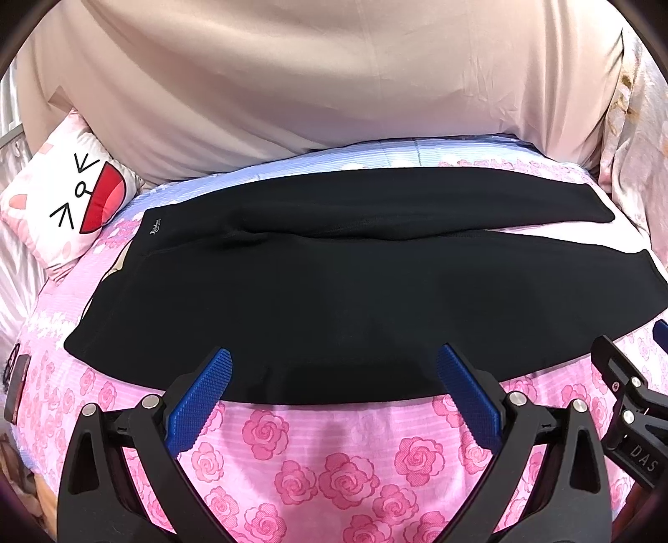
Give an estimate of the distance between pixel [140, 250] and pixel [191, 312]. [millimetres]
It's about 204 mm.

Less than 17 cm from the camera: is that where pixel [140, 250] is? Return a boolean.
False

